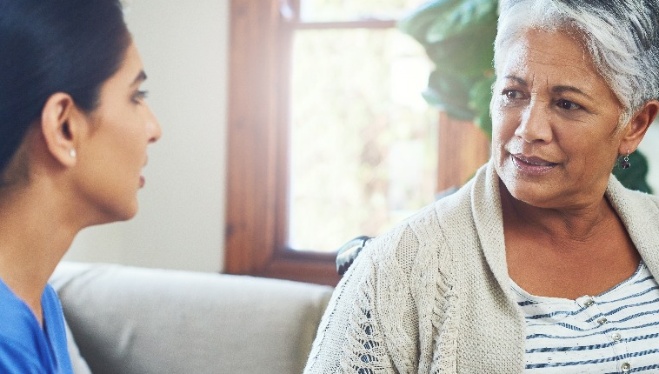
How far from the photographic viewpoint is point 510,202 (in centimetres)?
152

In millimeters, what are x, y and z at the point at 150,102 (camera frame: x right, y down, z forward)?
(-765, -363, 4239)

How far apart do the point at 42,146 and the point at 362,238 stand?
0.70 meters

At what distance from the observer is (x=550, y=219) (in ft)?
4.91

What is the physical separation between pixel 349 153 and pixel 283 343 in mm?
1697

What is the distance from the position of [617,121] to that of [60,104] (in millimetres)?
807

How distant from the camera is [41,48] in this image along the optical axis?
981 millimetres

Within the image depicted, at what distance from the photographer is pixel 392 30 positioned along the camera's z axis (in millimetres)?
3968

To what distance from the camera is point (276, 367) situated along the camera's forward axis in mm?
2489

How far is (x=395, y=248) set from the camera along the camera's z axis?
1404 mm

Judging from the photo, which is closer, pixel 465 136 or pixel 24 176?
pixel 24 176

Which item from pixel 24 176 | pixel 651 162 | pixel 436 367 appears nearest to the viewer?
pixel 24 176

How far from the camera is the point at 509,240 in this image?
1.48 meters

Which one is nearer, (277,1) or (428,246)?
(428,246)

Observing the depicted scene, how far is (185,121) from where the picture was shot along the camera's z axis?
419 cm

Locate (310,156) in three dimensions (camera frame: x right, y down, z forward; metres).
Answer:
(-0.08, -0.12, 4.16)

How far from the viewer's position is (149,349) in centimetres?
258

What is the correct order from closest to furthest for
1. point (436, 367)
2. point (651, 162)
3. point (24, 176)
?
point (24, 176), point (436, 367), point (651, 162)

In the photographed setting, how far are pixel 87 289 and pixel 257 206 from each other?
1464mm

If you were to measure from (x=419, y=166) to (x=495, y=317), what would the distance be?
266 centimetres

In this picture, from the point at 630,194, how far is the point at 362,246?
17.0 inches

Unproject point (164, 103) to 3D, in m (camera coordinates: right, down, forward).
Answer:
(-0.70, -0.35, 4.21)

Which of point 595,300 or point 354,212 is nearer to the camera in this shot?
point 595,300
